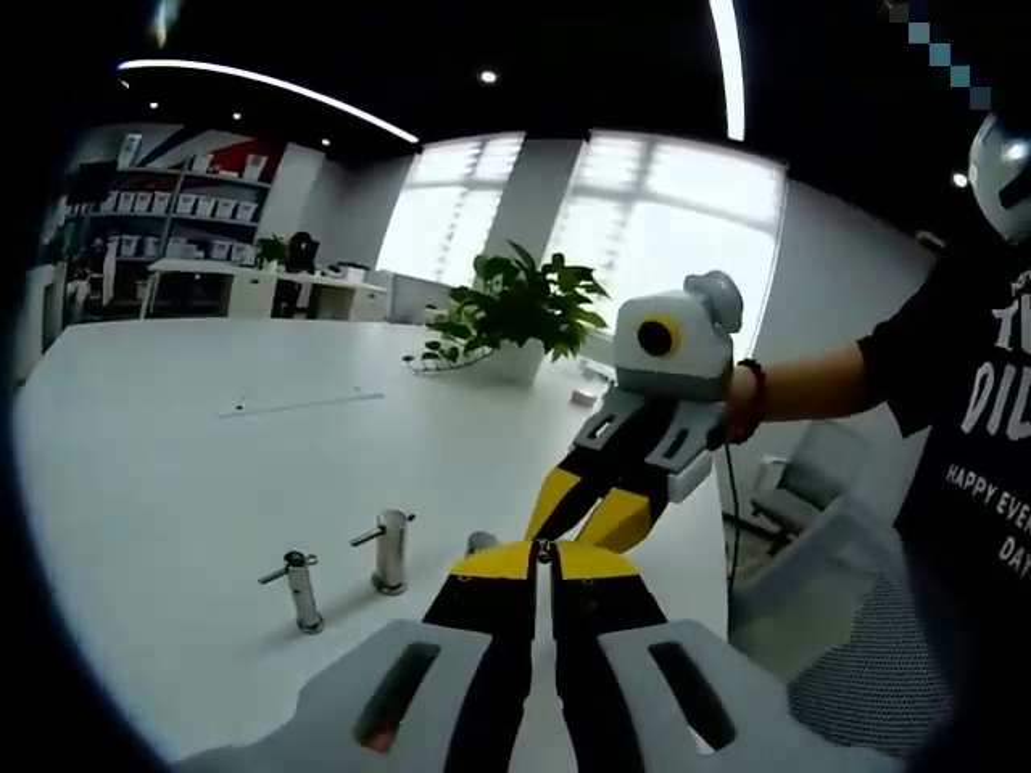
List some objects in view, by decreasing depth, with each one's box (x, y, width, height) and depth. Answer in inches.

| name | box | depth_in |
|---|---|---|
| green potted plant | [256, 235, 32, 36] | 90.6 |
| white desk | [140, 258, 248, 62] | 75.3 |
| green potted plant | [422, 242, 185, 143] | 32.0 |

